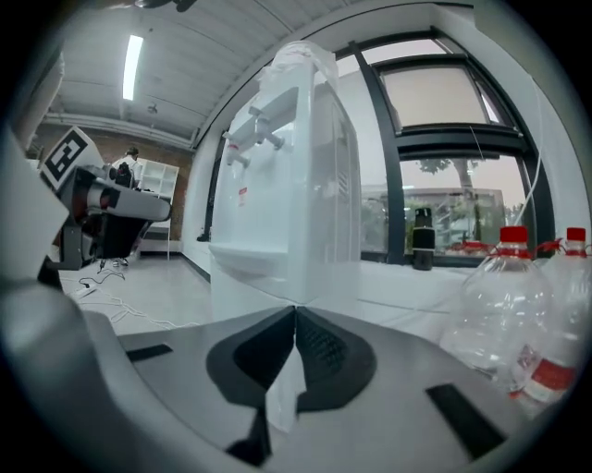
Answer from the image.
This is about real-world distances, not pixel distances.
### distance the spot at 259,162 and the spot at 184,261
264.1 centimeters

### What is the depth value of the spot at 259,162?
26.6 centimeters

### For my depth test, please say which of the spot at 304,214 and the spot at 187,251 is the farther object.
The spot at 187,251

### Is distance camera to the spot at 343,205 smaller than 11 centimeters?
Nope

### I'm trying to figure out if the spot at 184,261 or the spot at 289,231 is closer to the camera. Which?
The spot at 289,231

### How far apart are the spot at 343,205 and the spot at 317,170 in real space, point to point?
10.9 centimeters

